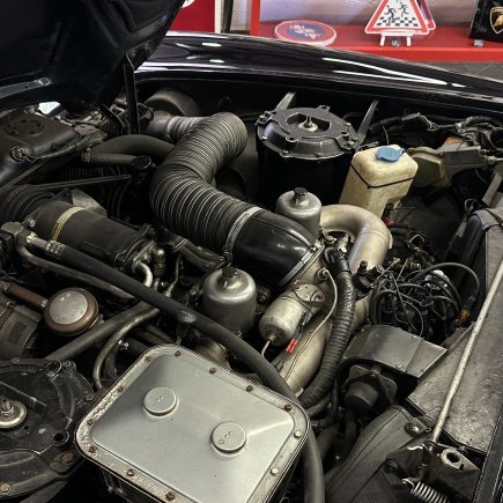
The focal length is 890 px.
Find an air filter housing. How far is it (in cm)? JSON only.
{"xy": [304, 152], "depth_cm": 150.8}
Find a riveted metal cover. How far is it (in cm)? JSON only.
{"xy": [194, 441], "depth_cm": 96.6}
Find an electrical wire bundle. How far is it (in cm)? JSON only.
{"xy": [421, 300], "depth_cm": 132.3}
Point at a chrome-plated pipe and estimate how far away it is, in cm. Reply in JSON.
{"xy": [476, 330], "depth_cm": 118.3}
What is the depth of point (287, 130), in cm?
152.6
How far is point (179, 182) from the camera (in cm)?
133.6
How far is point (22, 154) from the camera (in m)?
1.37
